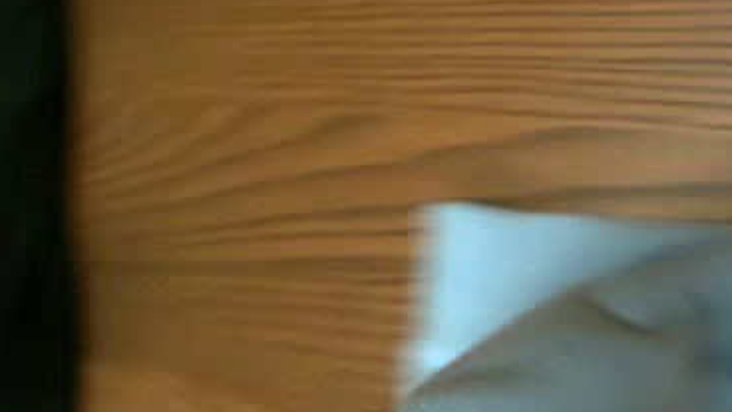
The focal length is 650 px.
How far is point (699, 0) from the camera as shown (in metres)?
0.18

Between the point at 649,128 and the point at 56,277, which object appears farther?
the point at 56,277

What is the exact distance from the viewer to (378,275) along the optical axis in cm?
22.9

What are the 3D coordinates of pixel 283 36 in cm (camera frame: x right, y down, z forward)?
(-3.3, -6.8, 26.5)

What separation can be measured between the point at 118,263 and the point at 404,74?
6.57 inches

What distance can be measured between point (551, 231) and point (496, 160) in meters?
0.03

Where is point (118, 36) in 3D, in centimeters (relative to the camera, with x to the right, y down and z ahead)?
(-12.0, -8.2, 32.2)

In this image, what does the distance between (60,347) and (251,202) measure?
0.13 meters

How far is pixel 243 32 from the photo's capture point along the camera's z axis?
10.89 inches

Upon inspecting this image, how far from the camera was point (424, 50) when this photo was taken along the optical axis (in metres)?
0.23

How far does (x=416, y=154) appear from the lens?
22.6cm

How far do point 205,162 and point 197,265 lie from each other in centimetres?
4.4

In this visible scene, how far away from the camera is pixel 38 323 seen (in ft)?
1.05

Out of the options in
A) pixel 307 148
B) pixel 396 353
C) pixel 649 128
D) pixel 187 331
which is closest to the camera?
pixel 649 128

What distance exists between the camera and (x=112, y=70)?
322mm

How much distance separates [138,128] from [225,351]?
11.5 centimetres

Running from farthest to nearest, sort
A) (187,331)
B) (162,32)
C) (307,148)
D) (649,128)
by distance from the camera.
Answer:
(162,32) → (187,331) → (307,148) → (649,128)

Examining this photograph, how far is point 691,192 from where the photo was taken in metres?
0.18

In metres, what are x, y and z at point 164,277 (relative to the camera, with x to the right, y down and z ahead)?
(-0.089, 0.032, 0.290)

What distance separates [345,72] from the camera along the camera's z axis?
0.25 metres

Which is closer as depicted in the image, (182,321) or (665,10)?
(665,10)

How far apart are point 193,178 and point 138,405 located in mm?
104

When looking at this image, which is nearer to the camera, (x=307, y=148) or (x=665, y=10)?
(x=665, y=10)
